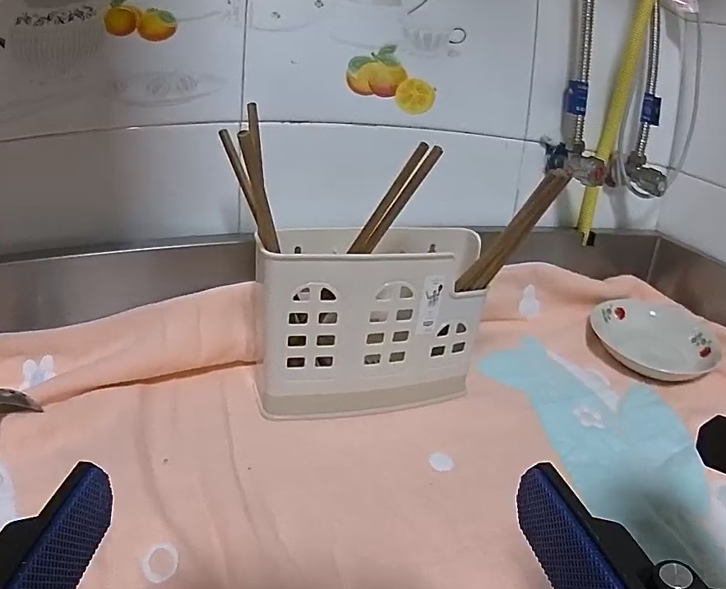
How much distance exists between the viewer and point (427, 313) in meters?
0.403

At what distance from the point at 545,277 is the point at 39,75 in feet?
1.942

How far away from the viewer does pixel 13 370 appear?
380 mm

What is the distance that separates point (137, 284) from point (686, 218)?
2.508 feet

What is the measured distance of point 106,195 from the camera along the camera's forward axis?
16.04 inches

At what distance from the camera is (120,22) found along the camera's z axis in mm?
352

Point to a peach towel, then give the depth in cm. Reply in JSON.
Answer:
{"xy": [310, 534], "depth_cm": 29.2}

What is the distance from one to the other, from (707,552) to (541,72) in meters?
0.520

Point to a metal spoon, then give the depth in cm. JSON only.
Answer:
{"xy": [9, 399], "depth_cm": 31.8}

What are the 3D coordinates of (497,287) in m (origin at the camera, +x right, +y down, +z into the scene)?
(0.159, -0.010, 0.584)

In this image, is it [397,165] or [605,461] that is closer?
[605,461]

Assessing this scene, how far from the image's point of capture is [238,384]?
1.432 feet

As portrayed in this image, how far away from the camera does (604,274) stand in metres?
0.673

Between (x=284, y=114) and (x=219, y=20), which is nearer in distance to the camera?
(x=219, y=20)

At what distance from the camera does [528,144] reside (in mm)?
568

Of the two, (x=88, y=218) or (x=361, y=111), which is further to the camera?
(x=361, y=111)

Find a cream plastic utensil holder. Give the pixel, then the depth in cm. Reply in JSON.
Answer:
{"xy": [365, 329], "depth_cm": 38.9}

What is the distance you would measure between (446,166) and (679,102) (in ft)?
1.477

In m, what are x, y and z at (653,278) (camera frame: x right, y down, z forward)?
(0.471, -0.033, 0.724)

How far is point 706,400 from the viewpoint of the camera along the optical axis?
0.469 metres
